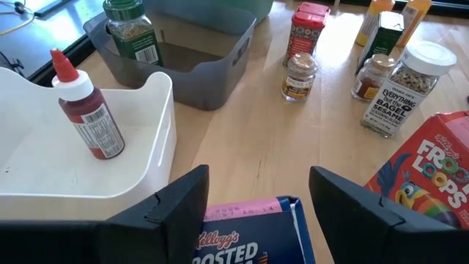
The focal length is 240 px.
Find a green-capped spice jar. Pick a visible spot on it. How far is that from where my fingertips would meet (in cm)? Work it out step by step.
Where the fingertips would meet: at (258, 175), depth: about 11.0 cm
Green-capped spice jar: at (129, 25), depth: about 28.1 cm
Forward = object depth - fingertip depth = 28.1 - 11.0 = 17.1 cm
Right of the fingertips: about -13.8 cm
Down from the fingertips: about -14.9 cm
Total distance = sqrt(forward^2 + right^2 + down^2) = sqrt(17.1^2 + (-13.8)^2 + (-14.9)^2) = 26.5 cm
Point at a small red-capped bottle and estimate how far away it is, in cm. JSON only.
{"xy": [82, 102], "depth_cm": 20.6}
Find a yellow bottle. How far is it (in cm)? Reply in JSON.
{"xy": [365, 30], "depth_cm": 42.7}
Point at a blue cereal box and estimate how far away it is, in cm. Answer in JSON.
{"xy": [254, 230], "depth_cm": 10.0}
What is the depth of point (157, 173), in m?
0.197
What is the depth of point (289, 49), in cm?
36.8
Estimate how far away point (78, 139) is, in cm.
27.9
